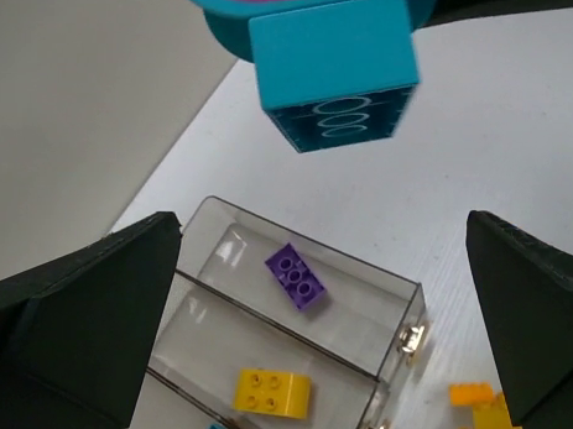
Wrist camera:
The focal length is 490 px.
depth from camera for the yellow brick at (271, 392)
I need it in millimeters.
about 381 millimeters
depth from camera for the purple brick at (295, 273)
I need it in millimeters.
about 456 millimeters
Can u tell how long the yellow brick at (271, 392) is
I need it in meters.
about 0.060 meters
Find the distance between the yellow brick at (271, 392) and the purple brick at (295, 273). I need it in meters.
about 0.109 meters
